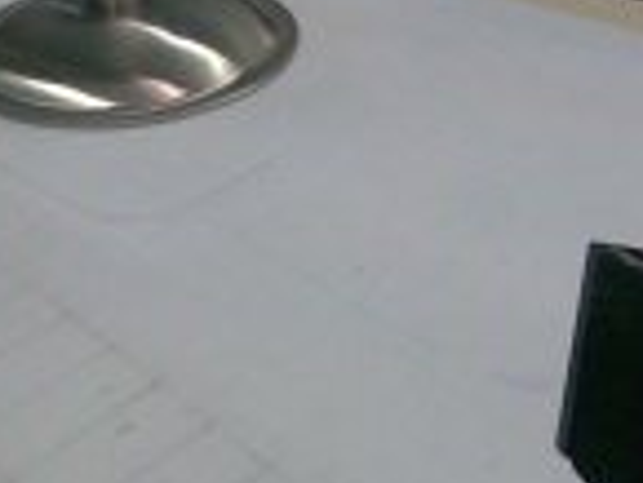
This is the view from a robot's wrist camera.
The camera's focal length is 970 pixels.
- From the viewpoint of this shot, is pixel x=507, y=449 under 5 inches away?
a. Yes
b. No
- b
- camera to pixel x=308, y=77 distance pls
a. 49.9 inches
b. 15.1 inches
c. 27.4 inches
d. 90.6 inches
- b
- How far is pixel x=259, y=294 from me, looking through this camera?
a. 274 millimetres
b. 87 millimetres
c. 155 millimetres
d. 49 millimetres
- a
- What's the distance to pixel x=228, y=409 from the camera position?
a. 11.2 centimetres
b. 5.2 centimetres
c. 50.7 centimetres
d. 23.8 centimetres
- d
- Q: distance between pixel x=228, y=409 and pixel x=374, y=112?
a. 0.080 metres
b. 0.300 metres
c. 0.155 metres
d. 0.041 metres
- c
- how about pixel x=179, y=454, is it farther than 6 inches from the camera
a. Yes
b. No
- a
